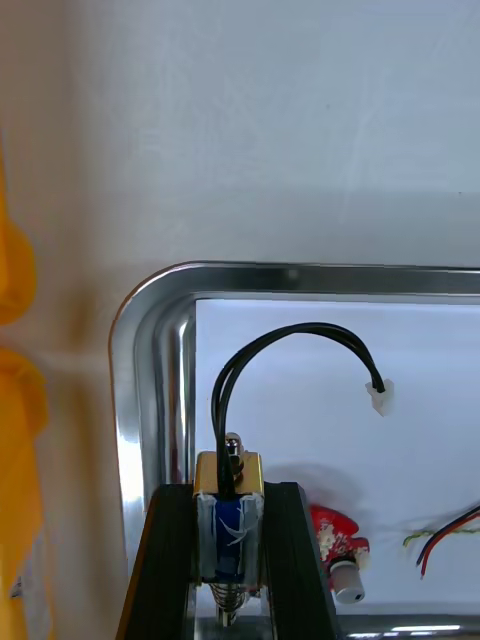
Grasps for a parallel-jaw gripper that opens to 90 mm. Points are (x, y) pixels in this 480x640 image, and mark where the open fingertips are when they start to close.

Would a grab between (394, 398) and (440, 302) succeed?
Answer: No

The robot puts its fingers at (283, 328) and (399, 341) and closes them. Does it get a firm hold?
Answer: No

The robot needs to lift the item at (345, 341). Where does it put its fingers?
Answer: [[310, 358], [354, 290]]

